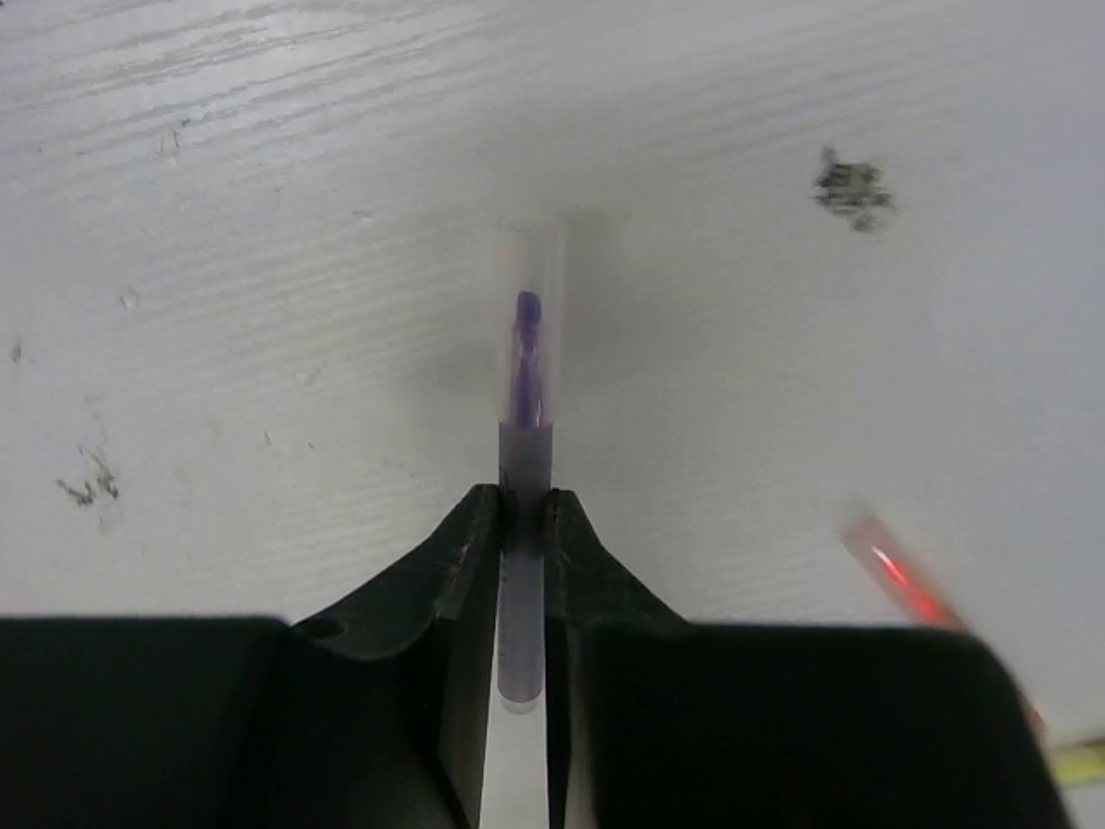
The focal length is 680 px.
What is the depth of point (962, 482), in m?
0.192
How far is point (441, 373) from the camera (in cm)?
16.3
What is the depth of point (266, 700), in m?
0.035
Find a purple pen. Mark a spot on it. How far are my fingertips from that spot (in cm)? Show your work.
Where the fingertips would meet: pixel (520, 501), depth: about 14.9 cm
Purple pen: pixel (520, 651), depth: about 16.1 cm
Forward = object depth - fingertip depth = 16.1 - 14.9 = 1.2 cm
Right of the fingertips: about -0.1 cm
Down from the fingertips: about 3.7 cm
Total distance = sqrt(forward^2 + right^2 + down^2) = sqrt(1.2^2 + (-0.1)^2 + 3.7^2) = 3.9 cm
